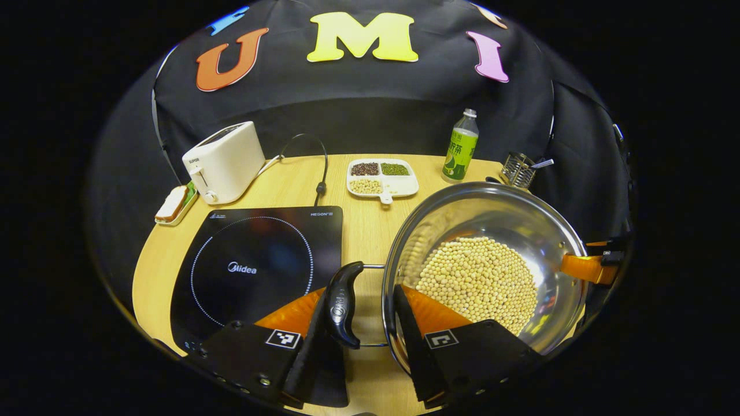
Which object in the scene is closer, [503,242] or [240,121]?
[503,242]

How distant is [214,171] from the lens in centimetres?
28.2

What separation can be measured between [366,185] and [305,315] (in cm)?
33.2

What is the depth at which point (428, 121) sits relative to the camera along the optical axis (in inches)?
21.95

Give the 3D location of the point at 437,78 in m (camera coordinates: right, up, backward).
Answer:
(0.232, 0.503, -0.432)

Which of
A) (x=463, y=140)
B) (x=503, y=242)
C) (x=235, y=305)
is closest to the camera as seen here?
(x=235, y=305)

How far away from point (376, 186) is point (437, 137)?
0.408 meters

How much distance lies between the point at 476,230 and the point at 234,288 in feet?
1.118

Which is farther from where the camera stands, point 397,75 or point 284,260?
point 397,75

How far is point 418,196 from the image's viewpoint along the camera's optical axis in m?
0.387

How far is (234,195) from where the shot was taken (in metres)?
0.351

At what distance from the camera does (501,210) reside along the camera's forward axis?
0.204 meters

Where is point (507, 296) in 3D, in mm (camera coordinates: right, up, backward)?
(177, -124, -159)

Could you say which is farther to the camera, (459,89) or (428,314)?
(459,89)

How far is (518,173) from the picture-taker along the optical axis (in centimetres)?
36.7

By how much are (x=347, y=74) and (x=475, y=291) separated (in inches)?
26.08

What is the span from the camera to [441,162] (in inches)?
20.22

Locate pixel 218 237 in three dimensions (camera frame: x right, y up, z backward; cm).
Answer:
(-24.5, -5.1, -22.8)

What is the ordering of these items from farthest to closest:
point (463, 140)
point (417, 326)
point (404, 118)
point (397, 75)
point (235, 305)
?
point (404, 118)
point (397, 75)
point (463, 140)
point (235, 305)
point (417, 326)

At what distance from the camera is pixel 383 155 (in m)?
0.534

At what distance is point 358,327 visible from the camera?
0.189 metres

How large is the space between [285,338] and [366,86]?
2.123 feet

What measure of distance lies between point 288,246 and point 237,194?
0.845 ft
